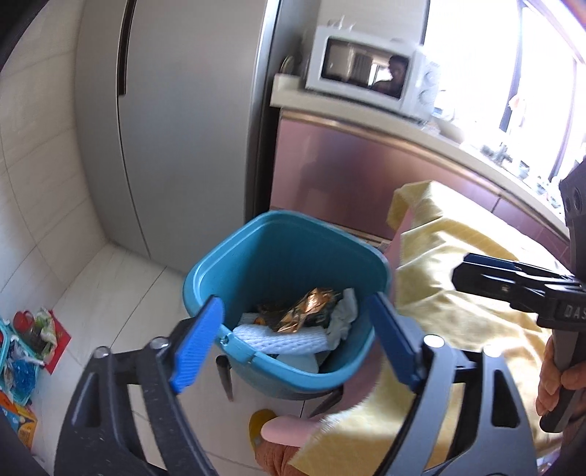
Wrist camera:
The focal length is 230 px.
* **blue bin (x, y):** (220, 266)
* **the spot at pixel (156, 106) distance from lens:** 18 inches
